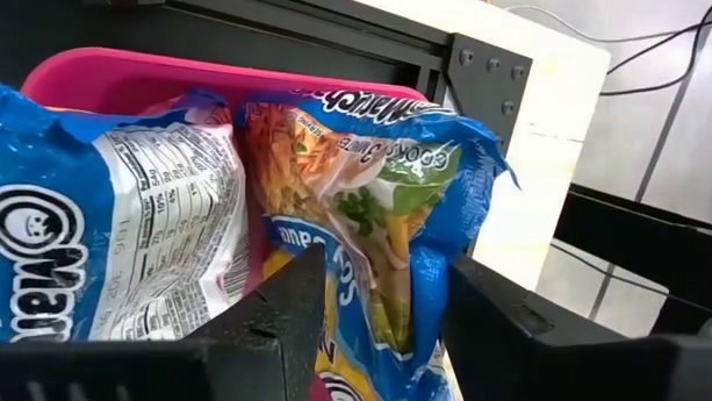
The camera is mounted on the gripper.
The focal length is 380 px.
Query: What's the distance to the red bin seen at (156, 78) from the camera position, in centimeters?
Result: 12.1 centimeters or so.
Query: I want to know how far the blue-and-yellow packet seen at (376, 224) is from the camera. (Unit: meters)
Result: Approximately 0.096 meters.
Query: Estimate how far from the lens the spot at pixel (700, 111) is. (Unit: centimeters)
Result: It's 178.4 centimeters away.
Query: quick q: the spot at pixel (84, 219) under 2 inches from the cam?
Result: No
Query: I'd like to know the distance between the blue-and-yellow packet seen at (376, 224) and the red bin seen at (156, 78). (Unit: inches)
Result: About 3.4 inches apart.
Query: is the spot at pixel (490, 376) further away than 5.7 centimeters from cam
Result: Yes
